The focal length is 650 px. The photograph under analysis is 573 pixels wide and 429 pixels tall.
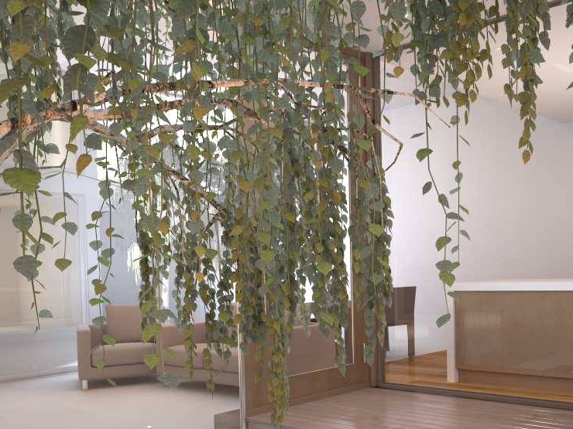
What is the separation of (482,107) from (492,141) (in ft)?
0.79

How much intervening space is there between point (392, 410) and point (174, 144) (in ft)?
8.78

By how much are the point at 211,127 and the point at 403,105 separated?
3227mm

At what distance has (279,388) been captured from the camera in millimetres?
1598

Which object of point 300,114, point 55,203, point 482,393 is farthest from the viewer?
point 482,393

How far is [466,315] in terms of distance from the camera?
13.7 ft

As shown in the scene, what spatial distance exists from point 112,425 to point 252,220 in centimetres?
138

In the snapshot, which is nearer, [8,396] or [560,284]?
[8,396]

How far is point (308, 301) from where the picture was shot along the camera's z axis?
4.46m

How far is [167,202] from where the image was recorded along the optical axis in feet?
5.97

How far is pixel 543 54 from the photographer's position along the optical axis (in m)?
3.84

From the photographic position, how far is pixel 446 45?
1144mm

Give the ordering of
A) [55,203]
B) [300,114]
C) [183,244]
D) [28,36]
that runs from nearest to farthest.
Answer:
1. [28,36]
2. [300,114]
3. [183,244]
4. [55,203]

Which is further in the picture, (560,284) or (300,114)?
(560,284)

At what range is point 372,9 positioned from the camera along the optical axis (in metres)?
4.15

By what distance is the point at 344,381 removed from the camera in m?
4.59

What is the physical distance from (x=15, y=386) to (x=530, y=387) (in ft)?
8.93

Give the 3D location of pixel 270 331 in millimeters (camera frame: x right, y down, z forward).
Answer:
(-37, 281, 1609)

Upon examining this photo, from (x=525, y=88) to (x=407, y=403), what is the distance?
3.26 m

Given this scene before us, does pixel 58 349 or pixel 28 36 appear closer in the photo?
pixel 28 36

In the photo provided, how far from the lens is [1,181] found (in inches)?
135

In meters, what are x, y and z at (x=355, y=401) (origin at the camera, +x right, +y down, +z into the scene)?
(0.44, 1.23, 4.27)

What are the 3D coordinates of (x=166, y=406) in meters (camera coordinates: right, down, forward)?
(-0.63, 1.06, 3.79)
